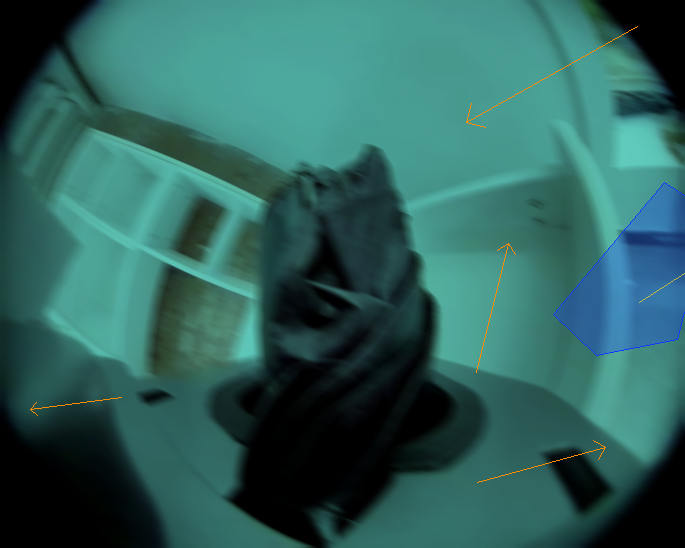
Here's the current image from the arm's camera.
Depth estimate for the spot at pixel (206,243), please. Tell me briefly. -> I'd estimate 24.6 in.
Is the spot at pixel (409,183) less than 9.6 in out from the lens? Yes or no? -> No
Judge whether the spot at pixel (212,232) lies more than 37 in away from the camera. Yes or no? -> No
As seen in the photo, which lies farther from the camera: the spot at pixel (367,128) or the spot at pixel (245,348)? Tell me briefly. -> Looks like the spot at pixel (245,348).
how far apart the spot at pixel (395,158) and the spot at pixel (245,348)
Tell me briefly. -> About 40.3 in apart.
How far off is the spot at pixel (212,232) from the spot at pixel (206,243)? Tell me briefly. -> Roughly 2.5 in in a straight line.
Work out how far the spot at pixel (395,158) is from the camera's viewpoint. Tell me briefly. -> The camera is 18.8 in from the spot at pixel (395,158).
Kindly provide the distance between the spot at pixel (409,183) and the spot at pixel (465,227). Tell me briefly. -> 19.0 in or so.
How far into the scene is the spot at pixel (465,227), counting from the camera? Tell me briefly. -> Estimated at 7.6 in.
